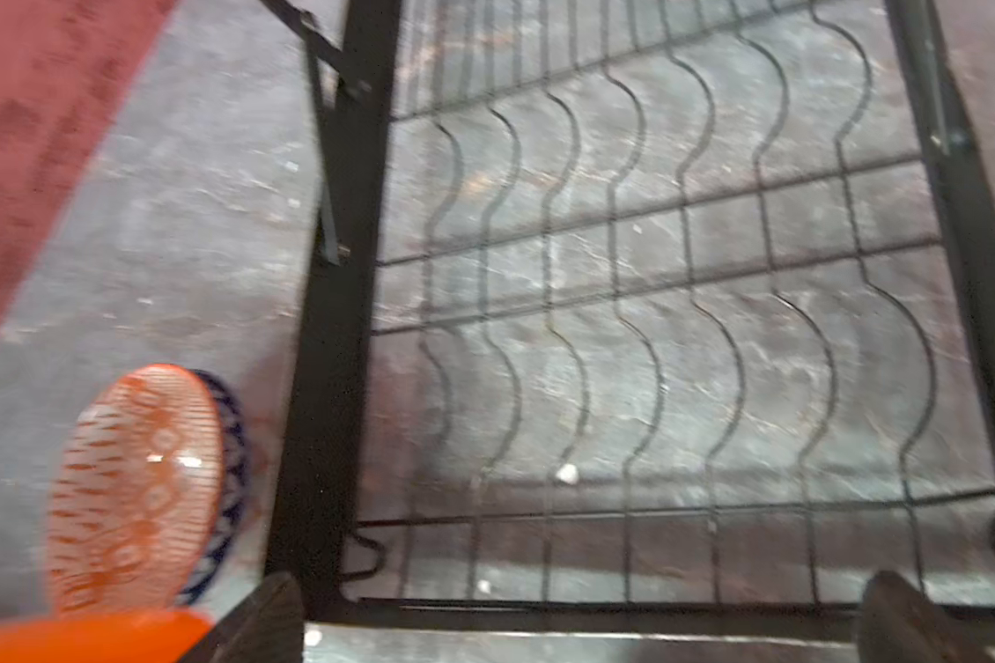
Q1. please estimate depth for the blue bowl at [231, 456]
A1. 27.6 cm

Q2. Compute the lateral displacement of the blue bowl at [231, 456] from the center of the fingertips.
A2. Left by 15.6 cm

